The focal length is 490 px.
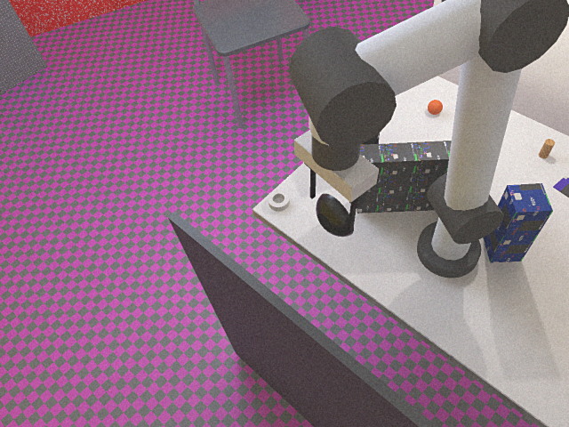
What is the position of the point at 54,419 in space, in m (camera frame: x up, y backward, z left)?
(-0.722, -1.724, 0.806)

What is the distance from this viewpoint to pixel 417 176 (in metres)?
1.140

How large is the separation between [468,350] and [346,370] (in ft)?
1.081

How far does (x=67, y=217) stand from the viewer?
2.231 metres

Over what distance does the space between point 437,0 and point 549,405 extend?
1132 millimetres

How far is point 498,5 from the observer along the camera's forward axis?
1.909 ft

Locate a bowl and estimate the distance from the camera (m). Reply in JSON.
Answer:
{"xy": [332, 215], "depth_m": 0.876}

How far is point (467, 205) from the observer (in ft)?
3.120

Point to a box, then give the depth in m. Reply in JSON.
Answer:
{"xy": [518, 222], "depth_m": 1.015}

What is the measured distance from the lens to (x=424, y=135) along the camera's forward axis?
4.585ft

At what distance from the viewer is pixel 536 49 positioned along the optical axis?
0.628m

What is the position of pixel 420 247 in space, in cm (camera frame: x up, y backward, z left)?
(-8.0, -115.5, -32.1)

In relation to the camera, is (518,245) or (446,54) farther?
(518,245)

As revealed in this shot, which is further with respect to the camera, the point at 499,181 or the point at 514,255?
the point at 499,181

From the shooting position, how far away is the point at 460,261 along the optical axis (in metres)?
1.126

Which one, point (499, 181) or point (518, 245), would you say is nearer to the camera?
point (518, 245)

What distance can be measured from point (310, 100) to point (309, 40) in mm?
87

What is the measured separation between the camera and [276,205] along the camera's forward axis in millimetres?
1281

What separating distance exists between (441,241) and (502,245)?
13.5cm
